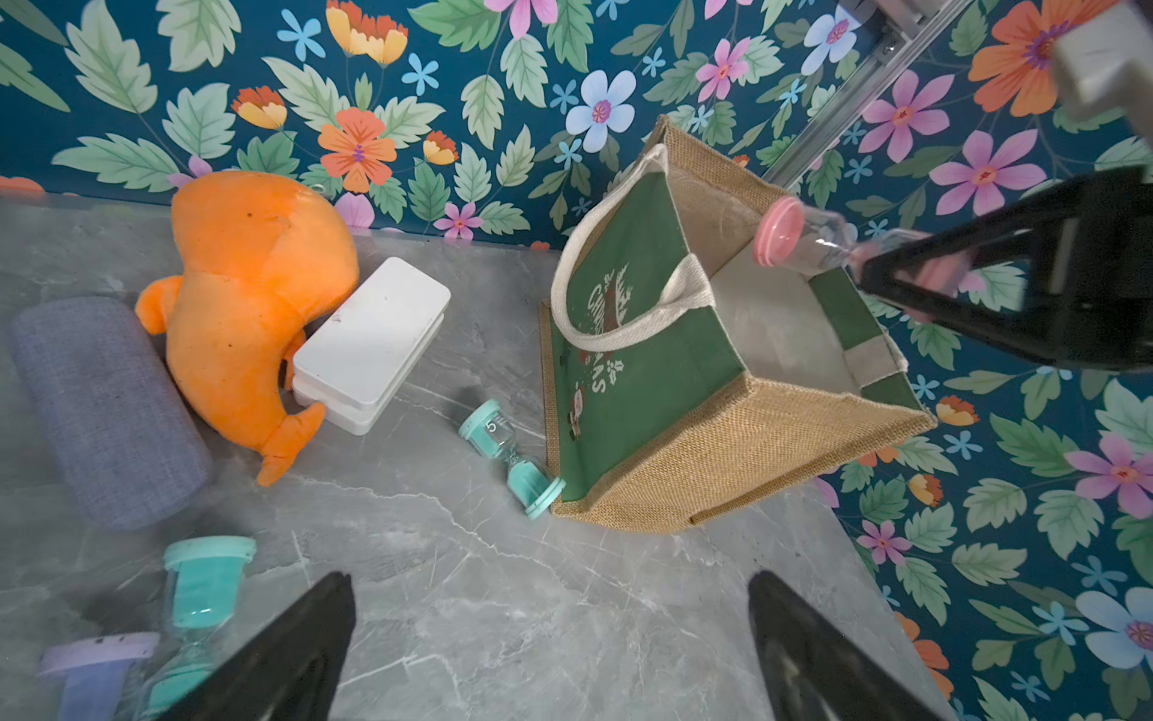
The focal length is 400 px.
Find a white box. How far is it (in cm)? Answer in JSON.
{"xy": [371, 343], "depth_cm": 32.4}
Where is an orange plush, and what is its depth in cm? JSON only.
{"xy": [250, 299], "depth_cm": 28.4}
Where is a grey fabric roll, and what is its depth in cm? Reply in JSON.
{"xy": [105, 406], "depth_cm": 24.0}
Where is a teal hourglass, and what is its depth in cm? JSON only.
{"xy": [511, 458], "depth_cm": 36.6}
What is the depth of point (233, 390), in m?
0.272
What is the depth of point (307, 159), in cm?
38.8
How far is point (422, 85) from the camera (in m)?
0.372
